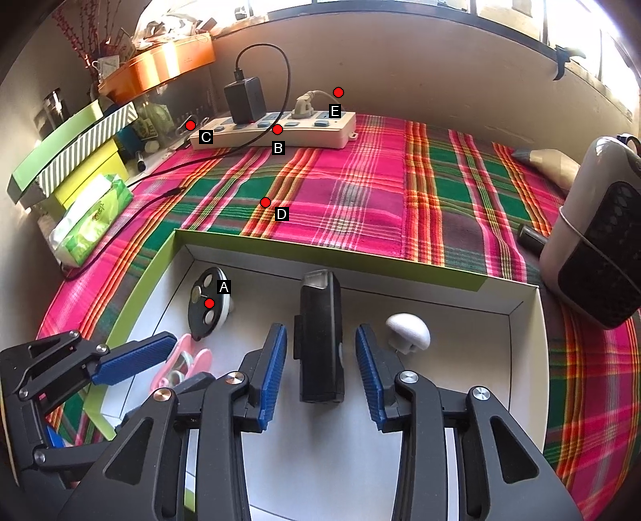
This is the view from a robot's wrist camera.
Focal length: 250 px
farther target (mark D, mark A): mark D
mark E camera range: 14.6 in
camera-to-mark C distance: 15.8 in
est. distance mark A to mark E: 17.0 in
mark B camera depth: 10.7 in
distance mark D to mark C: 14.8 in
